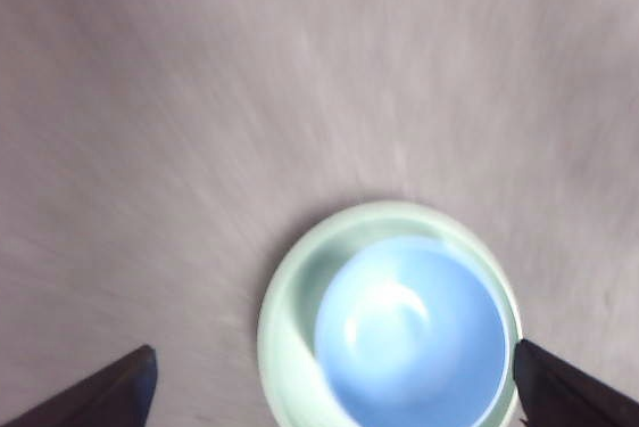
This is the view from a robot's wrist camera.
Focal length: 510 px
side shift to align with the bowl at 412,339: Right by 6 cm
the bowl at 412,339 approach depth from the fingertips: 24 cm
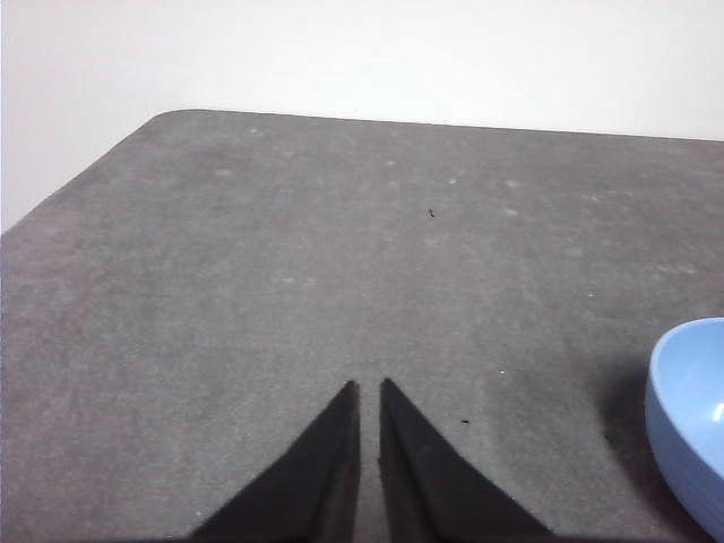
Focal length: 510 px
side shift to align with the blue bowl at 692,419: Right by 16 cm
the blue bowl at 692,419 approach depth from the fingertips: 12 cm
